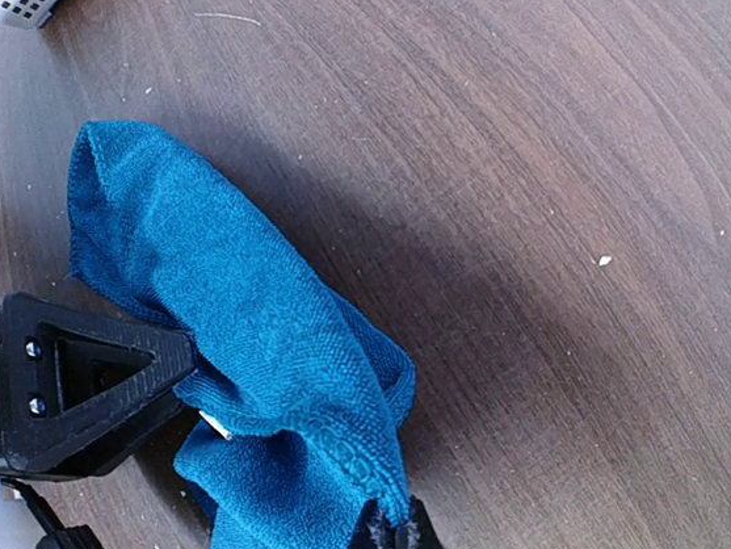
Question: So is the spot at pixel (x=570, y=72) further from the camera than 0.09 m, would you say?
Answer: yes

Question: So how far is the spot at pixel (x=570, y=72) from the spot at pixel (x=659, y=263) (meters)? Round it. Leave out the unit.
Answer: 0.09

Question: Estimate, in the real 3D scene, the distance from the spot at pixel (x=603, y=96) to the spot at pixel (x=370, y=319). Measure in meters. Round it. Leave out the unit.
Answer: 0.13

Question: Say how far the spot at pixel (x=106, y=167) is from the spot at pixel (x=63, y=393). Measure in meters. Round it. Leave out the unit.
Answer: 0.10

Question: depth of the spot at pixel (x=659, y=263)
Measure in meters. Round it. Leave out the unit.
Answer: 0.14

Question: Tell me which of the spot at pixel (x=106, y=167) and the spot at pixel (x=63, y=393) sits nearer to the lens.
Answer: spot at pixel (x=63, y=393)

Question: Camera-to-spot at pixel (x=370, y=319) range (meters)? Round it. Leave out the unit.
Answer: 0.17

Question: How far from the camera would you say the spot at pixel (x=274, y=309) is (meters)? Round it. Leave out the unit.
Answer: 0.14

